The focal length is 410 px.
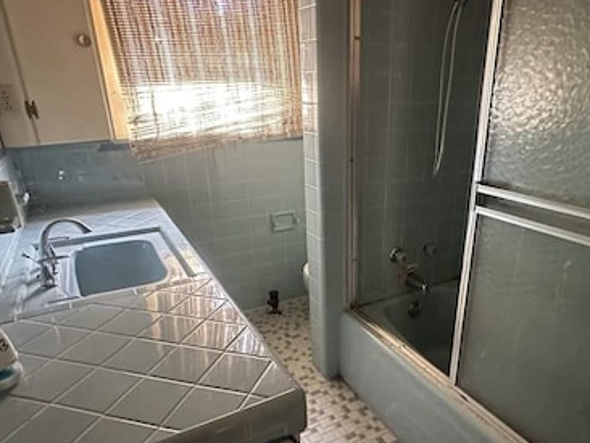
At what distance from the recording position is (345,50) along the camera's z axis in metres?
1.57

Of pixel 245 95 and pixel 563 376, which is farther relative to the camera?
pixel 245 95

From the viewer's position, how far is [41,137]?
188cm

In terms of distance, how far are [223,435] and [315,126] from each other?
1.19 meters

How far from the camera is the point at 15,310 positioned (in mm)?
1148

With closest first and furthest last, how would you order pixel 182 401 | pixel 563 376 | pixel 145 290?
pixel 182 401 < pixel 563 376 < pixel 145 290

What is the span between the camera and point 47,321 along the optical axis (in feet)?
3.50

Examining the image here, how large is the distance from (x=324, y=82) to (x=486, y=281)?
0.92m

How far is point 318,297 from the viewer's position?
6.05 feet

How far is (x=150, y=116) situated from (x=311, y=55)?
952 millimetres

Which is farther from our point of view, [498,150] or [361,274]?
[361,274]

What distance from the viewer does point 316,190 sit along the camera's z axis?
1.69 metres

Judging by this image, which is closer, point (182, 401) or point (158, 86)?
point (182, 401)

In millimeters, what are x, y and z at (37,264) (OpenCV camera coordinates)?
(-839, 157, 1457)

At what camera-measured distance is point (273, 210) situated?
2517mm

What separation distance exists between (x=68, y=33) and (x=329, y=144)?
1.15m

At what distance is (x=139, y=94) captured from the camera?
2076 mm

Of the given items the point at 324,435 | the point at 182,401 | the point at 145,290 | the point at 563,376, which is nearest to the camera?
the point at 182,401

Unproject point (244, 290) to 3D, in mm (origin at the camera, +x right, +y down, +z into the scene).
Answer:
(-305, 457, 2612)

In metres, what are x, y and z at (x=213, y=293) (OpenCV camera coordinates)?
(-0.22, 0.21, 1.14)

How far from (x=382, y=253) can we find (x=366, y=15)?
975 millimetres

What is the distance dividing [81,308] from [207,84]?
139 centimetres

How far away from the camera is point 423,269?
2012 mm
